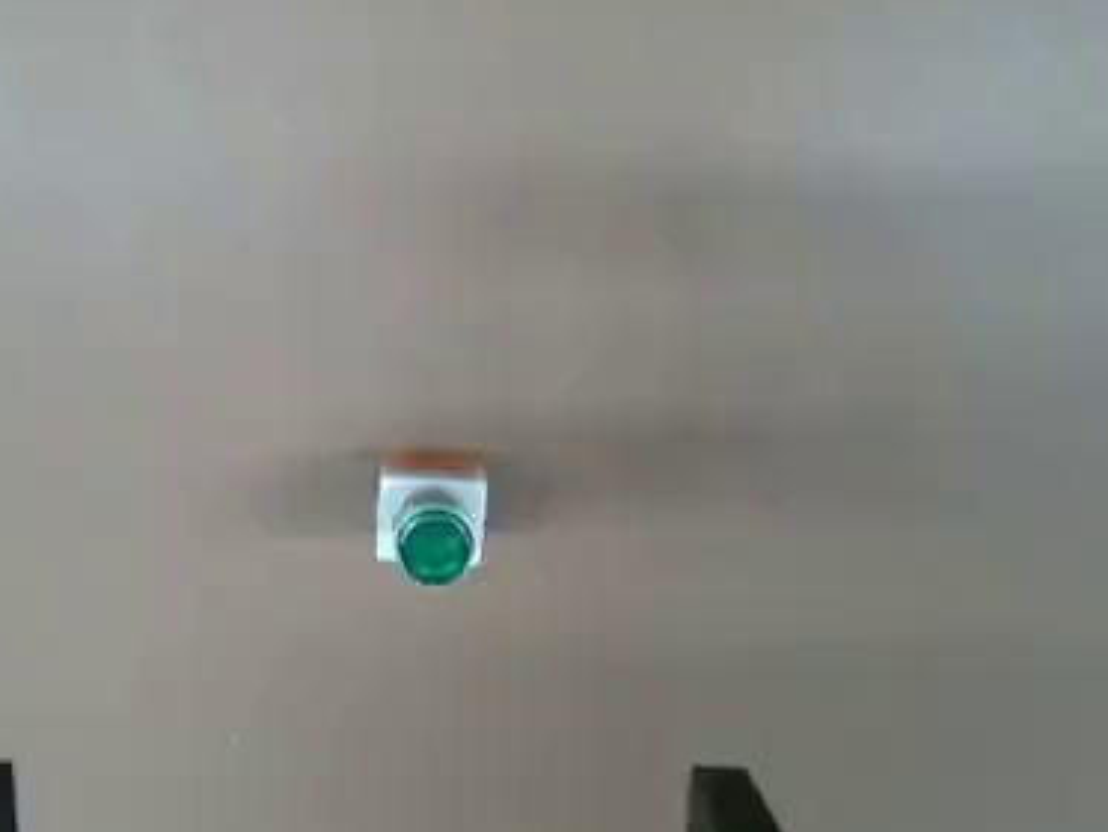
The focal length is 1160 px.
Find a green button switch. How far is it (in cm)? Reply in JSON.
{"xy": [432, 530], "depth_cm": 37.8}
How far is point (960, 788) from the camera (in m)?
0.479
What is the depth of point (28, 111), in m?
0.411
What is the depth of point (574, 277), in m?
0.430
